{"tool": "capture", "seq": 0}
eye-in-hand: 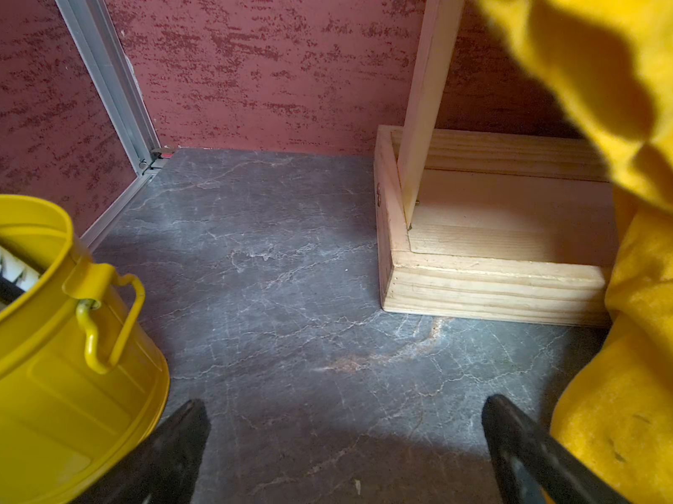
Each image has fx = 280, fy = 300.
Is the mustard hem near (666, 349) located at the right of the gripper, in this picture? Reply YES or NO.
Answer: YES
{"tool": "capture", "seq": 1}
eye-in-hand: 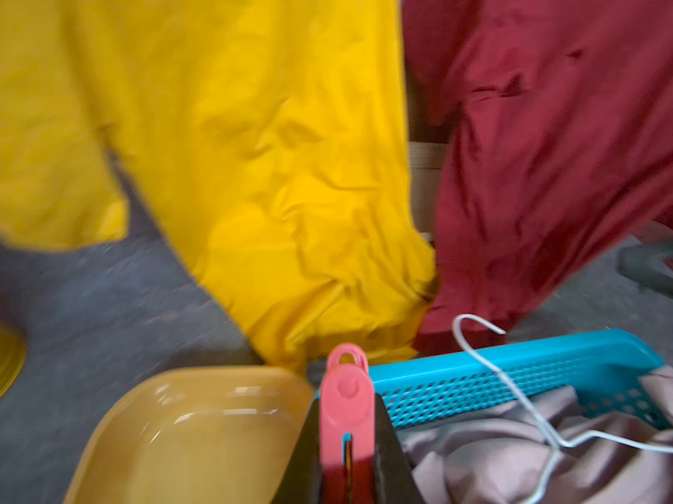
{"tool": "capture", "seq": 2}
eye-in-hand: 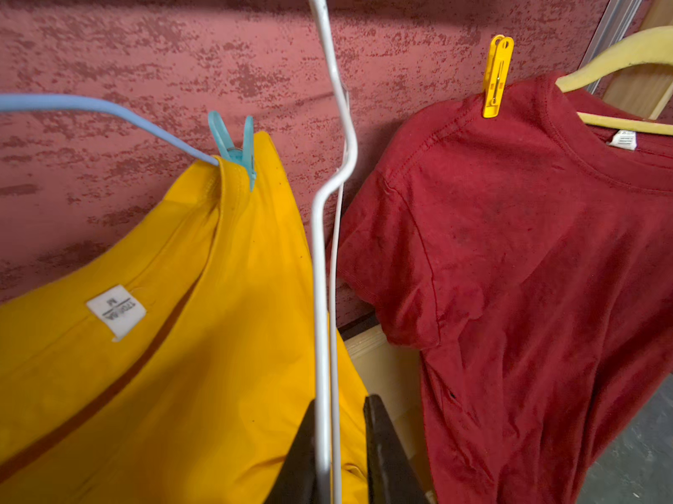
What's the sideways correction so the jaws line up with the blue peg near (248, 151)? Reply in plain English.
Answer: The left-right offset of the blue peg near (248, 151) with respect to the end effector is 2.6 inches to the left.
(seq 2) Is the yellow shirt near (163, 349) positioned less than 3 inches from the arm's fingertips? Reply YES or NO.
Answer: NO
